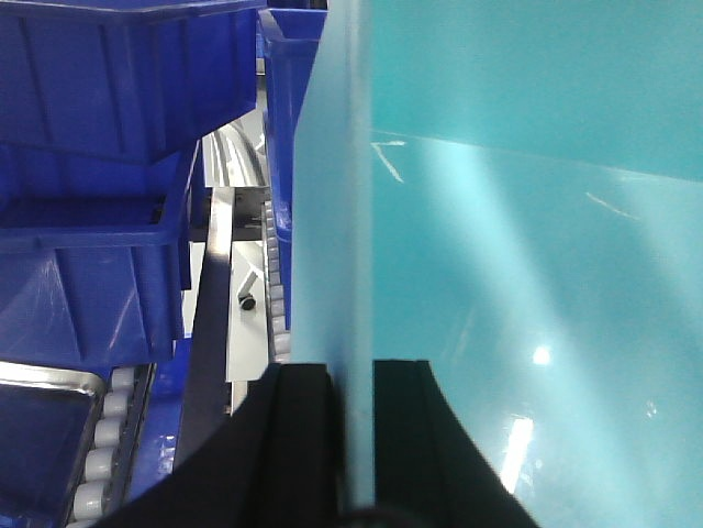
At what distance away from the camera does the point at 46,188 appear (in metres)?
0.759

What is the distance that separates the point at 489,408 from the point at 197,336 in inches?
17.20

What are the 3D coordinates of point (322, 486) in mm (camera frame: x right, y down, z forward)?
(-2, 36, 81)

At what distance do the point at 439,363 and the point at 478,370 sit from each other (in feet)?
0.053

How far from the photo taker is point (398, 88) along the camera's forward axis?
10.02 inches

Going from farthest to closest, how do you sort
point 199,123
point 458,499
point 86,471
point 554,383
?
point 199,123 → point 86,471 → point 554,383 → point 458,499

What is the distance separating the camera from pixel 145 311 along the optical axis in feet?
1.859

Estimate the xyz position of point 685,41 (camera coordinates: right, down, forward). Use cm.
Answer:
(15.6, -8.9, 24.5)

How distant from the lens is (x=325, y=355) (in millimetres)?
143

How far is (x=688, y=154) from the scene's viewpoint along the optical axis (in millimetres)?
256

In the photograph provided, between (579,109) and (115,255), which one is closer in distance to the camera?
(579,109)

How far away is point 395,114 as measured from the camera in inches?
10.33

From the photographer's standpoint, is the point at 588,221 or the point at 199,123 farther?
the point at 199,123

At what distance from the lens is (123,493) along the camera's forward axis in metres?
0.482

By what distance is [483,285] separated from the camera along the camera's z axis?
0.235m

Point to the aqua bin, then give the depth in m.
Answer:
(527, 276), 0.233 m

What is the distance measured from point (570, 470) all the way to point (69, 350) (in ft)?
1.667

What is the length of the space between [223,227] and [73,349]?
326 millimetres
